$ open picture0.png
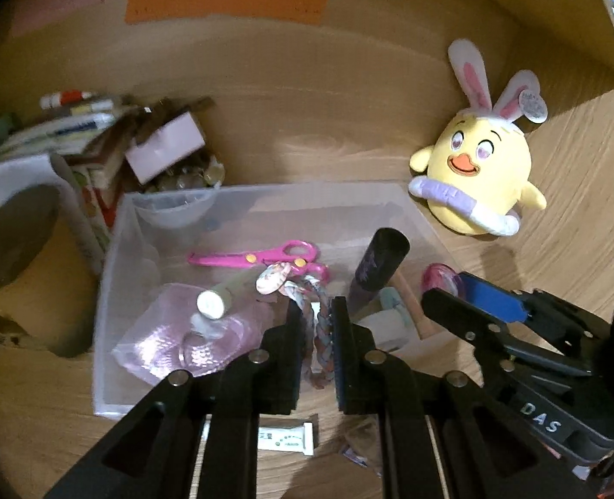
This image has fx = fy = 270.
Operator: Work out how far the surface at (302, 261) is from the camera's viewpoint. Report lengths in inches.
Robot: 9.7 in, roughly.
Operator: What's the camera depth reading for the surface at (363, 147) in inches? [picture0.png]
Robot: It's 13.5 in away.
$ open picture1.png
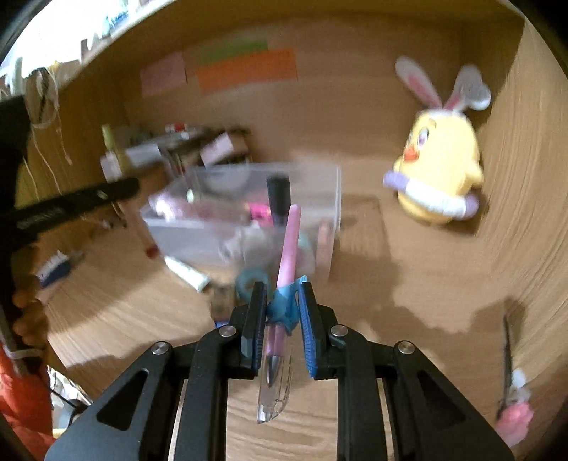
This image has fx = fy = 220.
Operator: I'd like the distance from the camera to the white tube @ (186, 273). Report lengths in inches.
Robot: Looks like 10.0 in.
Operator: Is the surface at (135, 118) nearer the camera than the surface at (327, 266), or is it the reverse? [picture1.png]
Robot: The surface at (327, 266), it seems.
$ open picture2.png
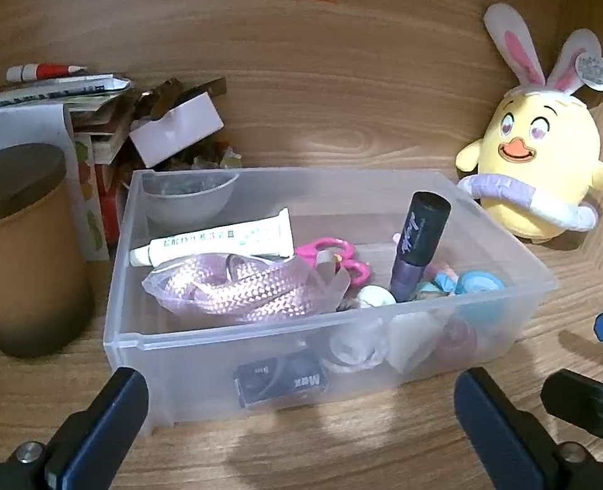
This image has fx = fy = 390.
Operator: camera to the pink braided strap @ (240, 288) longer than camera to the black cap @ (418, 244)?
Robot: nope
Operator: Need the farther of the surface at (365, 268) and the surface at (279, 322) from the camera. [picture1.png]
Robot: It's the surface at (365, 268).
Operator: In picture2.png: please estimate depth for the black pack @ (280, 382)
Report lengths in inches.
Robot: It's roughly 7.0 in from the lens.
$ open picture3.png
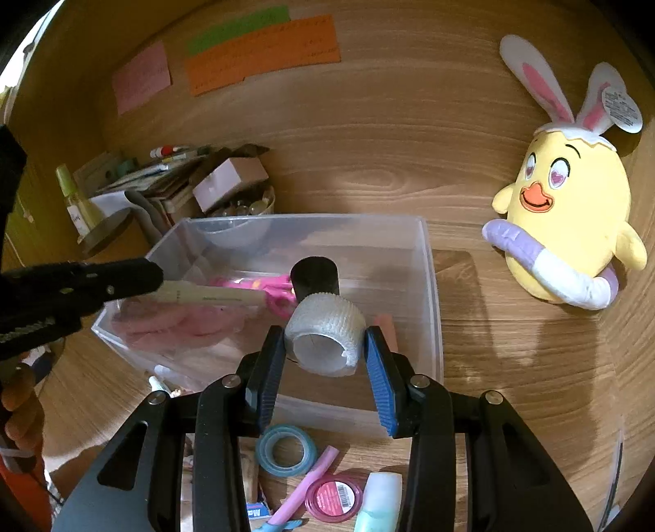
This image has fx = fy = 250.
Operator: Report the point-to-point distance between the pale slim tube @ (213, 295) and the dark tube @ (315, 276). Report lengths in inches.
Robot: My estimate is 3.9 in.
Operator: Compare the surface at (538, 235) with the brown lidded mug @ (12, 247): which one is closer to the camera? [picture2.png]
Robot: Pretty sure it's the brown lidded mug @ (12, 247).
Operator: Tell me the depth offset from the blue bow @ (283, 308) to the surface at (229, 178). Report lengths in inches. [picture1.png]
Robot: Around 9.9 in, I think.
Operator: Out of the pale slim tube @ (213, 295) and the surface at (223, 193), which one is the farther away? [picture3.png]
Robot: The surface at (223, 193) sits farther back.
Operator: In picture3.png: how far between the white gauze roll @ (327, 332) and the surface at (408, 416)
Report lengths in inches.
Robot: Roughly 1.9 in.
